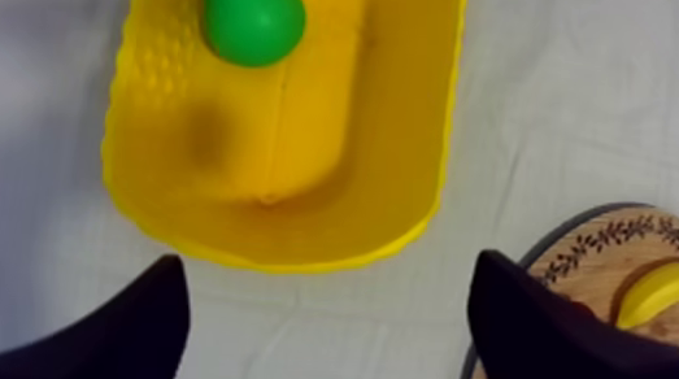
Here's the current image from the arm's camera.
From where the picture was taken, the yellow woven basket seen at column 425, row 178 is about 29 centimeters away.
The distance from the camera to the green toy pear seen at column 251, row 17 is 31 centimeters.
The distance from the camera to point column 65, row 182 is 35 centimeters.
The depth at point column 235, row 48 is 33 centimeters.
Looking through the camera, point column 231, row 20 is about 31 centimeters away.
The vector from the green toy pear seen at column 251, row 17 to point column 270, row 334 has a length of 24 centimeters.
The segment joining the yellow woven basket seen at column 425, row 178 and point column 506, row 68 has a length of 17 centimeters.
